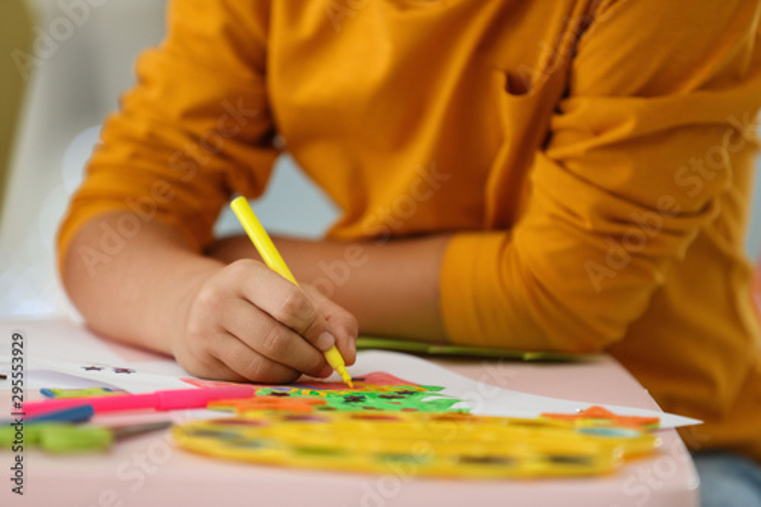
Operator: I need the length of the craft shape cutout seen at (414,445). (in cm) A rough figure will do.
Robot: 20
Operator: Identify the one closer to the camera: the yellow marker pen seen at (279,268) or the craft shape cutout seen at (414,445).
Robot: craft shape cutout
Operator: is the yellow marker pen seen at (279,268) over 2 centimetres wide
(Y/N)
Robot: N
